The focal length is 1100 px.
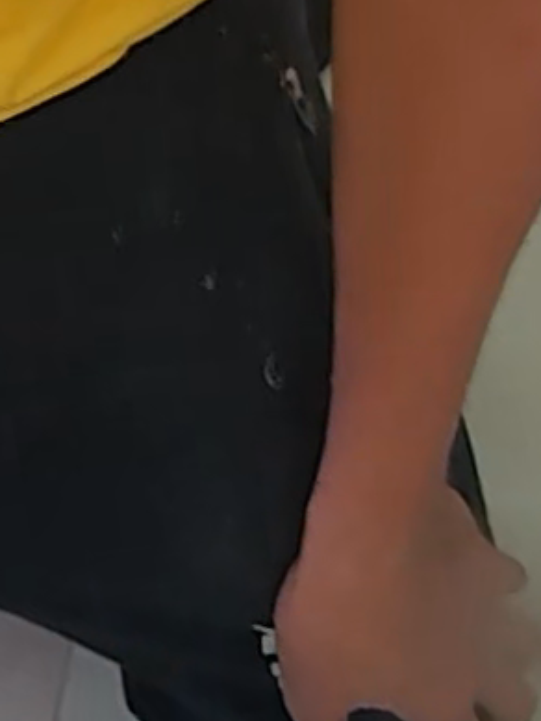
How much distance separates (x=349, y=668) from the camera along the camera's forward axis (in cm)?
40.5

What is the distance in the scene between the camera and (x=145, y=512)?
409 millimetres

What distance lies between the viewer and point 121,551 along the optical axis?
41.5cm

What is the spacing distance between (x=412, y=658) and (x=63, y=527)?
5.39 inches

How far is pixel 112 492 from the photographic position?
40.7cm

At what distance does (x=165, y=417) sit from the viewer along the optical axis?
0.405 meters

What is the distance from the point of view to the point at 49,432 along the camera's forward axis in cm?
40.4

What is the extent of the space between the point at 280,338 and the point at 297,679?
131mm

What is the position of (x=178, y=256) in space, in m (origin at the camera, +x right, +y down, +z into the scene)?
(-0.033, -0.037, 0.405)

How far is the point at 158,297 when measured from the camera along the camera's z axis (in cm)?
40.4

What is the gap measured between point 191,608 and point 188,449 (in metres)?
0.067

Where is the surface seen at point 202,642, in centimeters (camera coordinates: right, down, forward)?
(-2.7, 11.2, 43.7)

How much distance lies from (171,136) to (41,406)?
10.8 centimetres

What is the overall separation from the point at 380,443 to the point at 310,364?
0.058 metres

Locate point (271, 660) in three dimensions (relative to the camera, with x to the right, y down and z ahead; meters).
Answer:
(0.001, 0.121, 0.441)

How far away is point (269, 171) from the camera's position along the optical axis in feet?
1.341

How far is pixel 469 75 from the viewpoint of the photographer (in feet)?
0.959

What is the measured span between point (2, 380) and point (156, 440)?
2.31 inches
